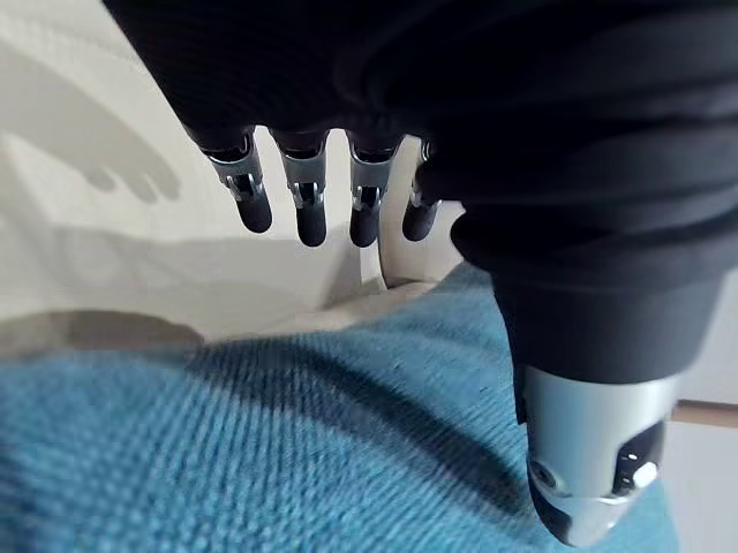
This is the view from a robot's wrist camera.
How much farther from the viewer is the spot at <78, 409> than the spot at <604, 151>? The spot at <78, 409> sits 2.7 cm further back.
Now find how far the spot at <604, 151> is from the spot at <70, 424>. 11.3 cm
Can you tell how far the spot at <70, 424> is from the camera? The spot at <70, 424> sits about 7.4 cm away.
Give me the depth of the spot at <223, 521>. I'd estimate 7.6 cm.
What's the depth to the spot at <254, 69>? I'd say 6.7 cm.
Estimate the camera's range to the spot at <548, 204>. The camera is 5.6 cm from the spot at <548, 204>.
From where this photo was taken, how far away is the spot at <197, 52>? It's about 6.3 cm away.
